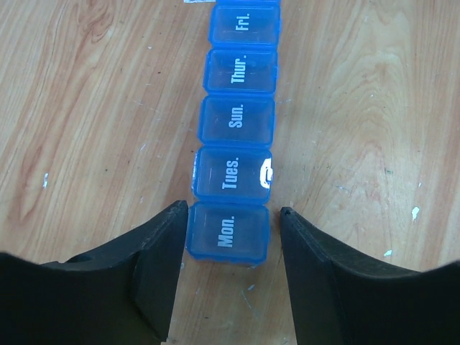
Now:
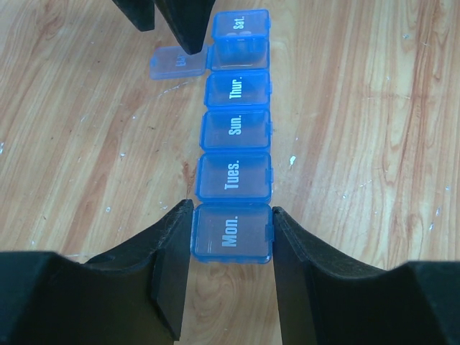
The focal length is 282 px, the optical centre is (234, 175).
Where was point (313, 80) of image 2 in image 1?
[438, 107]
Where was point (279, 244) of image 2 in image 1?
on the gripper
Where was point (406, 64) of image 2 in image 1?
out of view
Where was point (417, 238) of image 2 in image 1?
out of view
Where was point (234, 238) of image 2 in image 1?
moved
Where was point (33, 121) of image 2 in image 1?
[82, 147]
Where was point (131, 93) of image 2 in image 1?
hidden
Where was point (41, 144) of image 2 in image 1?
[93, 177]
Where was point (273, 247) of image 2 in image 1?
on the gripper
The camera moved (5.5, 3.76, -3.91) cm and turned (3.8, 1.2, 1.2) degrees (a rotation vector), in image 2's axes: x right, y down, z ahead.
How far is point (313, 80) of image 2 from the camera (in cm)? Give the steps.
Match in image 1: (438, 107)
Lens distortion: small
With the camera's turn undone = (438, 107) rotated by (-3.8, -1.2, -1.2) degrees = (425, 123)
Disparity in x = 425 - 313 = 112 px
Pixels from centre = 425 - 234 = 191 px
Depth = (focal length * move right - pixels from centre * move ahead) / disparity = (282 * 5.5 - 191 * (-3.91)) / 112 = (1551 - (-746.81)) / 112 = 2297.81 / 112 = 20.5 cm
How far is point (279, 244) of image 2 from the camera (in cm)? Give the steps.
Match in image 1: it moves with the camera, so can't triangulate
Depth by eye ≈ 11.8 cm
